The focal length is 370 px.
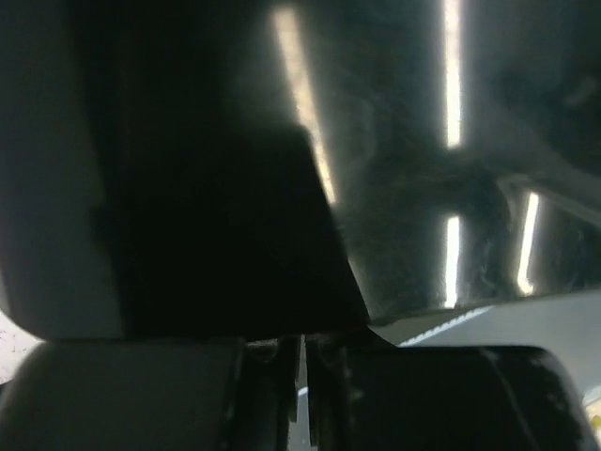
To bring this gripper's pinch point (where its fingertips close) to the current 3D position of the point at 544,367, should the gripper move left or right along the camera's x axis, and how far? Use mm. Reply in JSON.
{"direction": "right", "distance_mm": 23}

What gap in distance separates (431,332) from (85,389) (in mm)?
431

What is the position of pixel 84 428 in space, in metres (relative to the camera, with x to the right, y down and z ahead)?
(-0.018, 0.016, 0.029)

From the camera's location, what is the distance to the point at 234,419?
4.2 centimetres

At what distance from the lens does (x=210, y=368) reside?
0.121ft

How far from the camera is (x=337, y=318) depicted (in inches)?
3.68

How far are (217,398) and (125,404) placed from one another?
0.033 ft

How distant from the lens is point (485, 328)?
0.457 metres

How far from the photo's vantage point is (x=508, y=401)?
3.1 centimetres

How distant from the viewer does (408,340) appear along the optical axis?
40.6cm

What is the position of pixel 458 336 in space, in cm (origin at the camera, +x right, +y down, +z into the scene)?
(18.6, 13.4, 44.6)

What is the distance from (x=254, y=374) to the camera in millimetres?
45

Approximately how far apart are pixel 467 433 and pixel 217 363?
0.024 metres

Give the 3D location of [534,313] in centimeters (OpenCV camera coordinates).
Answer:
(30.3, 11.4, 48.2)

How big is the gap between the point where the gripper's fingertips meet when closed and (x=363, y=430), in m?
0.113

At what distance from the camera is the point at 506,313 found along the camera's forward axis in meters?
0.459

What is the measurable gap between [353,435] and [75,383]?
0.027 m

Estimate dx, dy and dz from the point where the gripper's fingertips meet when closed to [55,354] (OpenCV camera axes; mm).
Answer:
(-21, -7, -116)

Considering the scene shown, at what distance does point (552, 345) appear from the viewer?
1.761 feet

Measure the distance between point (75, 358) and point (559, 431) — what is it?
0.137 feet
